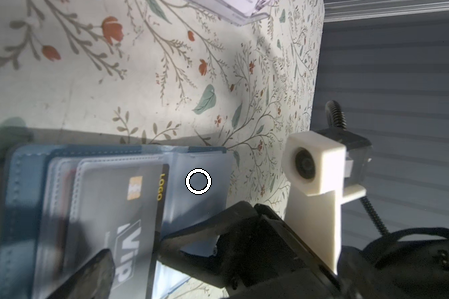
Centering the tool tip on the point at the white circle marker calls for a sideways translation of 0.018 m to the left.
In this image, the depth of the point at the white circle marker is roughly 0.168 m.
